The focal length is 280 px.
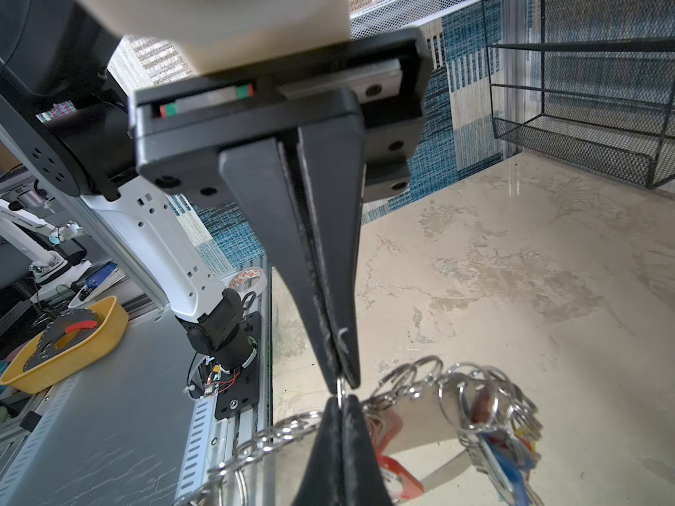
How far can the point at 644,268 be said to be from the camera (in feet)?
1.259

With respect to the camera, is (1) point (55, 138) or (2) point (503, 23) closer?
(1) point (55, 138)

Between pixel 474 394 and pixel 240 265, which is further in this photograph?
pixel 240 265

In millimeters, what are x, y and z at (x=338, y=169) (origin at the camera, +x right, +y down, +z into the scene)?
(1, -23, 86)

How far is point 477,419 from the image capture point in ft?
0.357

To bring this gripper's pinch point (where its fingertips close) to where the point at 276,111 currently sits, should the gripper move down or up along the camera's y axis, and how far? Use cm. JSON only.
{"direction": "up", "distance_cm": 8.9}

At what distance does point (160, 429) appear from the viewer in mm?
473

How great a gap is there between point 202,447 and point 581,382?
500 mm

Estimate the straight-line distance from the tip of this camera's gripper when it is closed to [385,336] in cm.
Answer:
37.4

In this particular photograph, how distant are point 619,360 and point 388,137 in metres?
0.394

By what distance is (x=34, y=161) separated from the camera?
0.870 ft

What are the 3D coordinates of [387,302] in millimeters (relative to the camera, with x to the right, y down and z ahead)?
(90, 83, 507)

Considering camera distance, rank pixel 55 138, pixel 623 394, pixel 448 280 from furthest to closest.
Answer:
pixel 448 280 > pixel 623 394 > pixel 55 138

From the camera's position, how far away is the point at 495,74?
2.213 ft

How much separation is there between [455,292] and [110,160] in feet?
1.588

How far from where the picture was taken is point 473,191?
663 mm

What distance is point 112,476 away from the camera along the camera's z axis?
442mm

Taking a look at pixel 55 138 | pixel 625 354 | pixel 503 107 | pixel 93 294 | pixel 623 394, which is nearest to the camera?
pixel 55 138

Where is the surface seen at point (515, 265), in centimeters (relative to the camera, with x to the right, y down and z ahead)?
(29.4, 1.9, 46.5)

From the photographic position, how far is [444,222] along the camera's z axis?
2.019ft

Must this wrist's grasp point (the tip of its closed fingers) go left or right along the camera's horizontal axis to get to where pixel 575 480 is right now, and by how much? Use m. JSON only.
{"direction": "right", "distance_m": 0.220}

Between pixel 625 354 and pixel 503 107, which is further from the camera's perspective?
pixel 503 107

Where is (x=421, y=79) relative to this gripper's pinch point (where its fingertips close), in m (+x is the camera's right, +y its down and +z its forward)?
(0.029, -0.106, 0.004)

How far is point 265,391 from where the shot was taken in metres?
0.462

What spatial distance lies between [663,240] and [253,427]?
647 millimetres

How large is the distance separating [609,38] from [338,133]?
26.52 inches

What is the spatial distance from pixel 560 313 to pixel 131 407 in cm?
72.4
